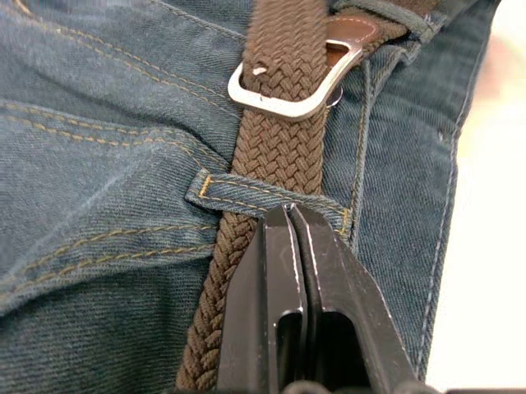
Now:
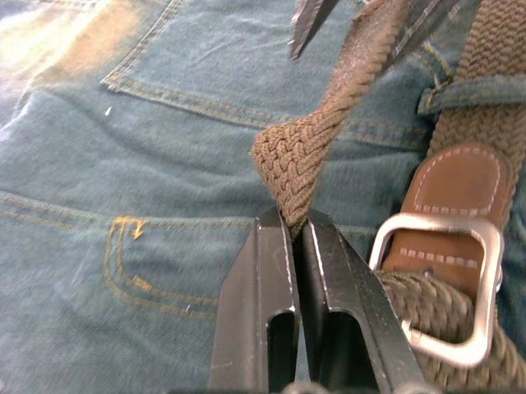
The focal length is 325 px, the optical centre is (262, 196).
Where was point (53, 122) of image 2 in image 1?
out of view
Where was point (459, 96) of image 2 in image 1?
out of view
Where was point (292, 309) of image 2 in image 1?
on the gripper
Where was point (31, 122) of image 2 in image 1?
out of view
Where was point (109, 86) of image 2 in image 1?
out of view
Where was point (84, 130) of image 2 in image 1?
out of view
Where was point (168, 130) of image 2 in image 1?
out of view
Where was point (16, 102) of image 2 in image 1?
out of view
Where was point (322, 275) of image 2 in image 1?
on the gripper
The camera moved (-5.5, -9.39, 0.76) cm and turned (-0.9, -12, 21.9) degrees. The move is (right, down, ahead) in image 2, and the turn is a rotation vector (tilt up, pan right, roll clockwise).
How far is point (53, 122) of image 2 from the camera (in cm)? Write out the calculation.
In image 1: out of view, so can't triangulate
Depth by eye ≈ 19.7 cm
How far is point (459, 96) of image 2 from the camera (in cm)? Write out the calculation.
In image 1: out of view, so can't triangulate
Depth by eye ≈ 14.2 cm
